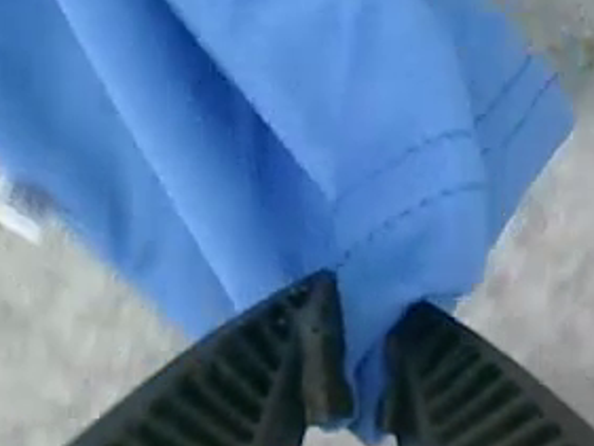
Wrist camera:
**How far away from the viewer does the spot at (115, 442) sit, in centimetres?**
9.9 centimetres.

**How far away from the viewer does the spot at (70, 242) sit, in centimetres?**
25.5 centimetres.

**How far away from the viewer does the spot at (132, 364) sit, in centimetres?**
26.6 centimetres.

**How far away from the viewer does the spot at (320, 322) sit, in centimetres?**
12.4 centimetres.

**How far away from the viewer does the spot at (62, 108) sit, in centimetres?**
22.4 centimetres.

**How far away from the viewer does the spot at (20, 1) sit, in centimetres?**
21.9 centimetres.

